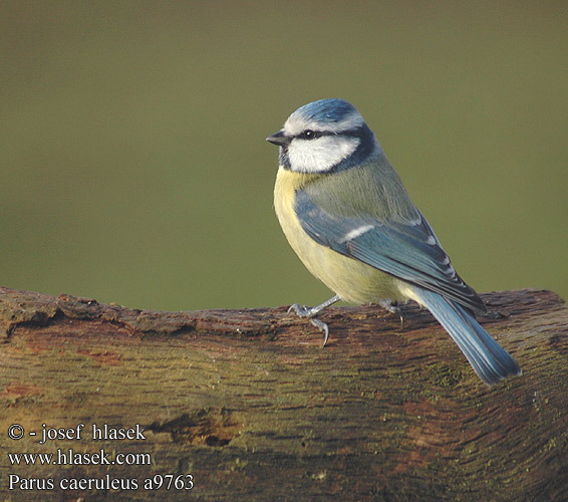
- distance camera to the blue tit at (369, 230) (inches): 13.0
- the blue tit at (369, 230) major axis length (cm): 10.8
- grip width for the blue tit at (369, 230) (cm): 5.2
